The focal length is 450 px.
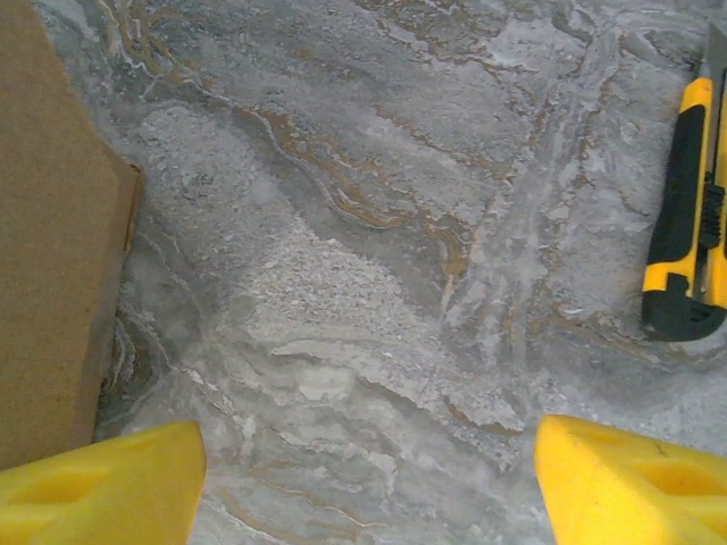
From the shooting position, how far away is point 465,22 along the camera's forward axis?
9.23 inches

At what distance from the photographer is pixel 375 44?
226mm

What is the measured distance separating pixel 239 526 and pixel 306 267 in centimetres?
11.4

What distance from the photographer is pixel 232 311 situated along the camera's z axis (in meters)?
0.198

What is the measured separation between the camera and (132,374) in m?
0.189

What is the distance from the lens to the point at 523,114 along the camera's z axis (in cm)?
23.0

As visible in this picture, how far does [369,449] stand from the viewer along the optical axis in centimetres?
19.5

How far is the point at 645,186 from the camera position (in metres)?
0.232

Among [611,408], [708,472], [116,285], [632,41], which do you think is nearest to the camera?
[708,472]

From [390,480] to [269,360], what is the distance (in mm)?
75

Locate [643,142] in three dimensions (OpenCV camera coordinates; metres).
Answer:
(0.150, -0.070, 0.236)

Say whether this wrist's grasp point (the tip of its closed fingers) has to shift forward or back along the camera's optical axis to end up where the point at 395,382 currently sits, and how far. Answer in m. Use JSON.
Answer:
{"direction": "forward", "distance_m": 0.108}

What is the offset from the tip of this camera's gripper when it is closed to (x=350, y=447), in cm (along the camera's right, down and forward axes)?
(-0.7, 4.2, 10.1)

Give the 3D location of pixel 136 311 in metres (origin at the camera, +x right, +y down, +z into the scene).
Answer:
(-0.100, 0.017, 0.193)

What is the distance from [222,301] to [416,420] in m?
0.102

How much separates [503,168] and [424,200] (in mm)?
46

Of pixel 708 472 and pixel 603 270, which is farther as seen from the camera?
pixel 603 270

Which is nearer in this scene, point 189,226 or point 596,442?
point 596,442

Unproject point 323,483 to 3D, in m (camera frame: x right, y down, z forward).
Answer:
(-0.018, 0.091, 0.191)

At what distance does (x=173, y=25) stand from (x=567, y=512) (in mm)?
250

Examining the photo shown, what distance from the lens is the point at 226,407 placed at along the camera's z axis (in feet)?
0.627

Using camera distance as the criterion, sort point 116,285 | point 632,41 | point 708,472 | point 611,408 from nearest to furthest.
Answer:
point 708,472
point 116,285
point 611,408
point 632,41

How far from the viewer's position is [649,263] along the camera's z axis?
21.7 cm

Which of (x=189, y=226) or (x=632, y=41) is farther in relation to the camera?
(x=632, y=41)

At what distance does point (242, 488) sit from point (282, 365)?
0.054 meters

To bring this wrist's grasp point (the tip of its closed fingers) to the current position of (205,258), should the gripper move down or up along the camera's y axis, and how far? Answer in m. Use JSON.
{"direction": "up", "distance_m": 0.042}

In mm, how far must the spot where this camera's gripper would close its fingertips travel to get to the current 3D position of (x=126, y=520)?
46
